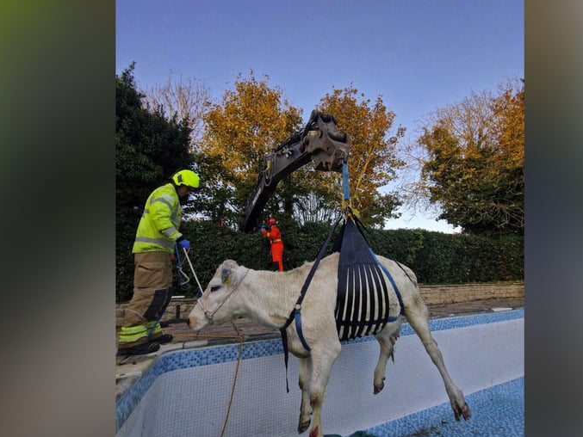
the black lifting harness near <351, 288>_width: 0.78 m.
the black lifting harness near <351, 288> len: 1.46 m.
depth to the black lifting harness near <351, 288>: 2.63 m.
